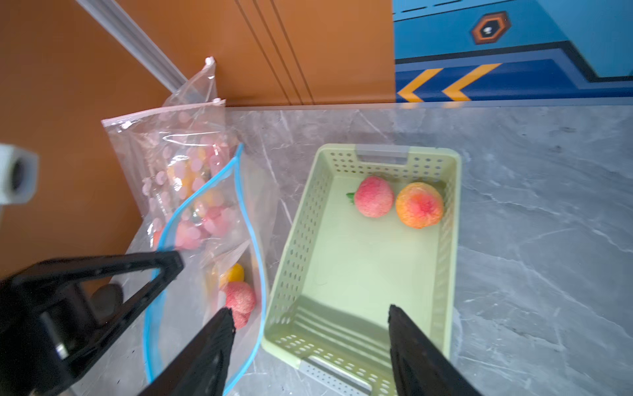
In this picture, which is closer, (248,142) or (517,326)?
(517,326)

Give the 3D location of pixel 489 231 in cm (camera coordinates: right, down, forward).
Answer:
(25.8, 5.1, 31.8)

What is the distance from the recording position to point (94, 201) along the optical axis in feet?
1.781

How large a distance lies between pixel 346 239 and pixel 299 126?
28.8 centimetres

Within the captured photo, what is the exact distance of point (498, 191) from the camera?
334 mm

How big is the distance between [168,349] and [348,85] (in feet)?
2.031

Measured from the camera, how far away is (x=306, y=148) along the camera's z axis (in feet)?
1.658

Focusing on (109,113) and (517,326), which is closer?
(517,326)

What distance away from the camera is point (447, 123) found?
0.410m

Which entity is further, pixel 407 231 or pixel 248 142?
pixel 248 142

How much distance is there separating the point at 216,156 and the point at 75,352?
1.214ft

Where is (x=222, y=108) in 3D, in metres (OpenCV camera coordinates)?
(-0.196, -0.178, 0.499)

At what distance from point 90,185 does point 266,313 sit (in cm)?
55.4

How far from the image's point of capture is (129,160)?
1.590 feet

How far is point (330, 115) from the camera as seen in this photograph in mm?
521

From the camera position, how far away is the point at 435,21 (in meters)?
0.344

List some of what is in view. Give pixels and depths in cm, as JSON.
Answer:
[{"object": "pink peach", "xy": [239, 297], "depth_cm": 35.9}, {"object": "green perforated basket", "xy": [298, 233], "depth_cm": 34.8}]

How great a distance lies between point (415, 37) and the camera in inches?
14.66
